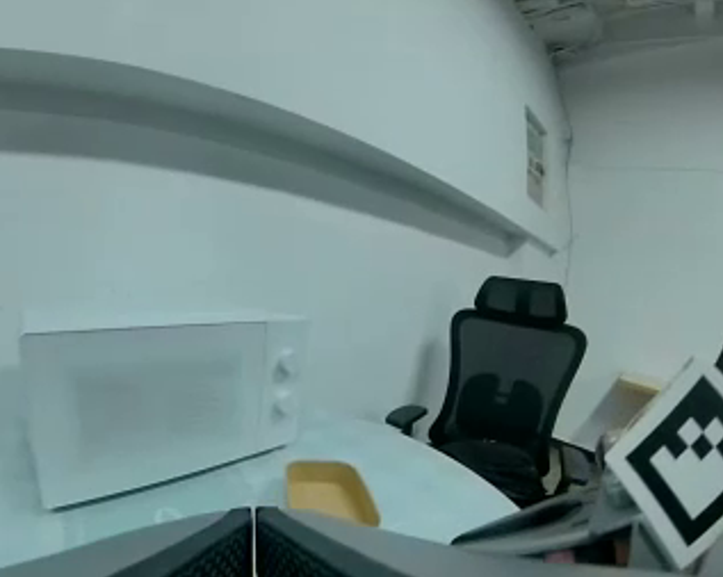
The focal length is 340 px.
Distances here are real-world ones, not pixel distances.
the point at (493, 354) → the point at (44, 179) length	1545 millimeters.
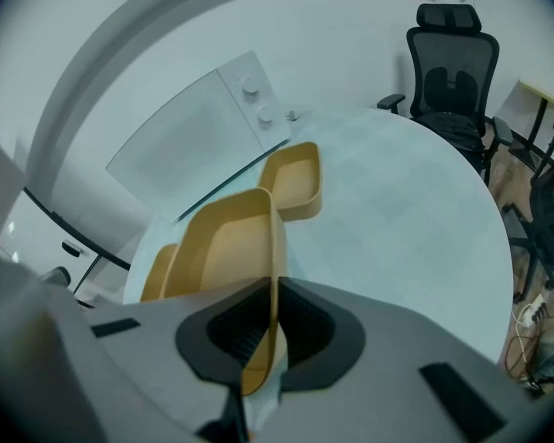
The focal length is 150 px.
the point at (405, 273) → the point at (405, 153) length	222 millimeters.
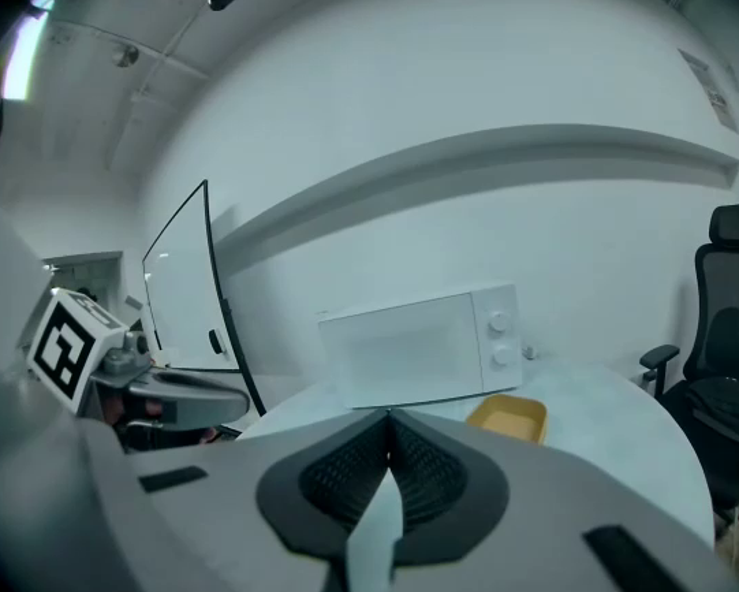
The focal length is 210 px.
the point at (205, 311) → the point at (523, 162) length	1509 millimeters.
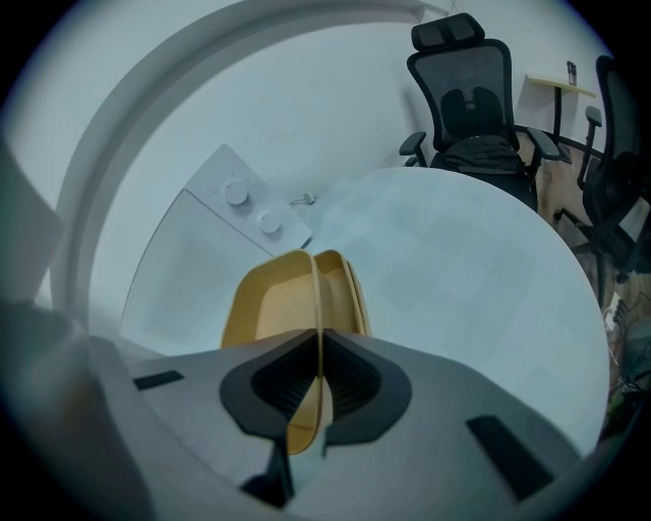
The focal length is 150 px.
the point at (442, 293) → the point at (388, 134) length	931 millimeters.
